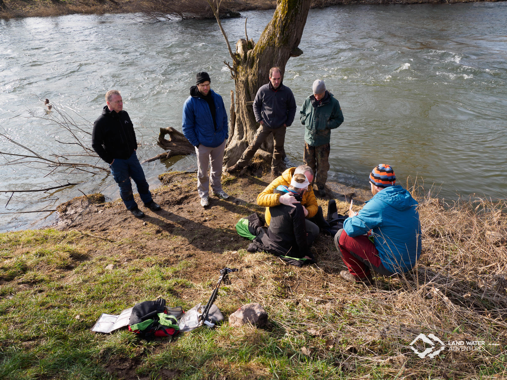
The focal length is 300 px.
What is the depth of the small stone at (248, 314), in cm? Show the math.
Edge pixels: (229, 317), (267, 316)
Actual span ≈ 38.7 cm
Span in the image = √((267 − 229)² + (317 − 316)²) = 38 px
Distance = focal length × actual span ÷ span in the image = 300 × 38.7 ÷ 38 = 305.5 cm
